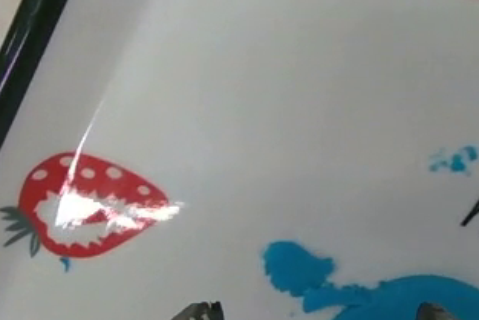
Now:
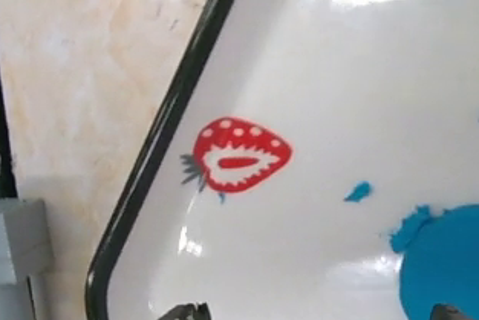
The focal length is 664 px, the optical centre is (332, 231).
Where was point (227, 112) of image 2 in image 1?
[69, 145]
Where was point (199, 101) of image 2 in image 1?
[28, 124]
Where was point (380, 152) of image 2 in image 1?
[294, 204]
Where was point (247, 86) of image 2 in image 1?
[100, 107]
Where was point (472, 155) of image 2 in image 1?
[418, 211]
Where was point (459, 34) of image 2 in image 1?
[409, 48]
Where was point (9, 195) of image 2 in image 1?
out of view
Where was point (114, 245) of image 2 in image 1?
out of view
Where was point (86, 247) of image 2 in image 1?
out of view
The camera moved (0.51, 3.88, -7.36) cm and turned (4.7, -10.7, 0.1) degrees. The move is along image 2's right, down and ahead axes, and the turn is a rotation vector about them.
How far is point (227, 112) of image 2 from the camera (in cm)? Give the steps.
Match in image 1: (69, 145)
Lens distortion: small
With the camera's turn undone = (69, 145) rotated by (-4.7, 10.7, -0.1) degrees = (205, 203)
Disparity in y = 203 - 112 = 91 px
Pixels from centre = 203 - 231 = -28 px
Depth = (focal length * move down - pixels from centre * move ahead) / disparity = (664 * 3.88 - (-28) * (-7.36)) / 91 = (2576.32 - 206.08) / 91 = 2370.24 / 91 = 26.0 cm
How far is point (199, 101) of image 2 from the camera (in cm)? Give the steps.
Match in image 1: (28, 124)
Lens distortion: small
With the camera's turn undone = (28, 124) rotated by (-4.7, 10.7, -0.1) degrees = (170, 185)
Disparity in y = 185 - 101 = 84 px
Pixels from centre = 185 - 231 = -46 px
Depth = (focal length * move down - pixels from centre * move ahead) / disparity = (664 * 3.88 - (-46) * (-7.36)) / 84 = (2576.32 - 338.56) / 84 = 2237.76 / 84 = 26.6 cm
